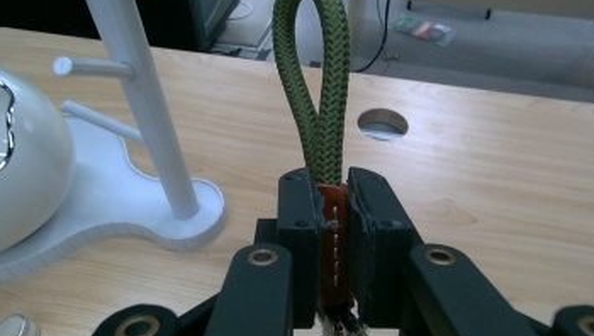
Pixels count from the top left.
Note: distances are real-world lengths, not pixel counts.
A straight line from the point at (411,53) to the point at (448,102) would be 54.6 in long.
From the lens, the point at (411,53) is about 65.1 in away.
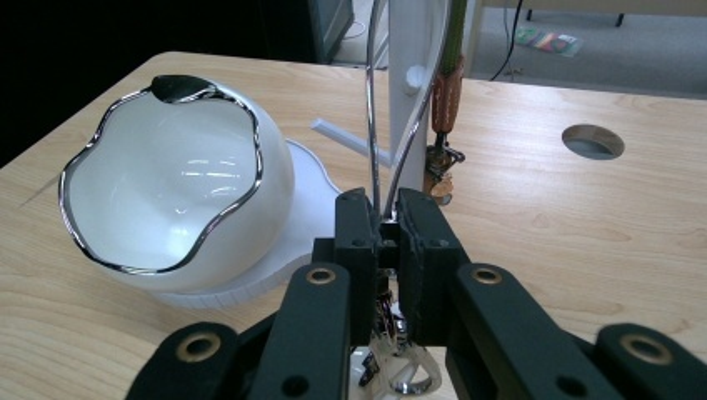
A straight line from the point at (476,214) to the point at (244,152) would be 7.0 in long.
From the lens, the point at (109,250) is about 8.3 in away.
